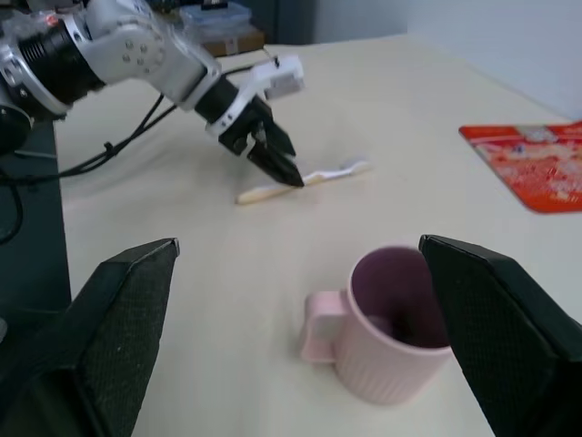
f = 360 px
is the toothbrush located at [307, 180] further away than 30 cm from cam
Answer yes or no.
yes

How far is pixel [351, 341] from me, looking through this camera?
About 23.2 cm from the camera.

What's the z-distance of pixel [329, 363] from the camera?
Its depth is about 28.3 cm.

Please report the distance between the lens and pixel [145, 277].
About 7.9 cm from the camera.

Less than 50 cm between the lens and pixel [229, 370]? Answer yes or no.
yes

camera-to-pixel [369, 340] minus camera-to-pixel [123, 299]?
14.6 cm.

distance camera pixel [197, 398]
Around 26.0 cm.

Please determine how far apart the toothbrush located at [307, 180] and pixel [351, 341] are.
Best guess: 23.8 cm.

